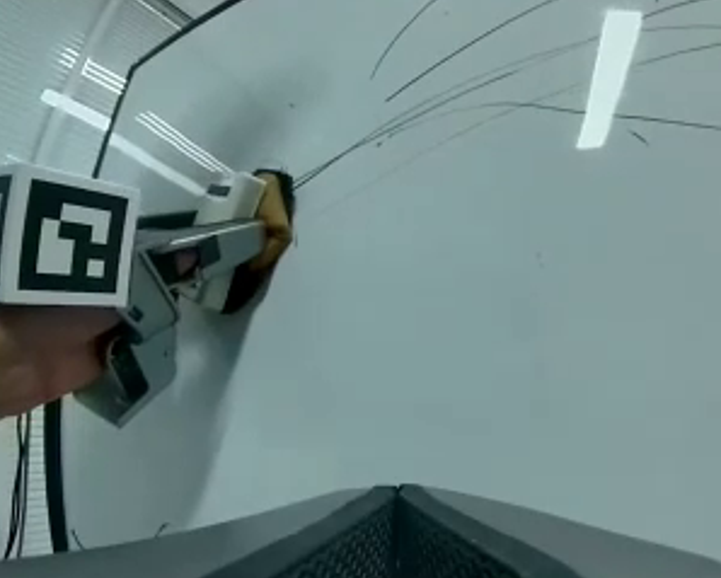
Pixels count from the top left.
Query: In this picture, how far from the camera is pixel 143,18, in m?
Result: 1.012m from the camera.
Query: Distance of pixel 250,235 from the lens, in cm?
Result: Looks like 27.1cm.
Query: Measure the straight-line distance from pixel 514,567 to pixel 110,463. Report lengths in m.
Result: Around 0.467m, point to point.
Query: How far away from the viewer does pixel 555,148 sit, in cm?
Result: I'd estimate 20.3cm.
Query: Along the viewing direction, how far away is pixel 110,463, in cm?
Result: Maybe 36.4cm.
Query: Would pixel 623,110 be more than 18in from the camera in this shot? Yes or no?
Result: No
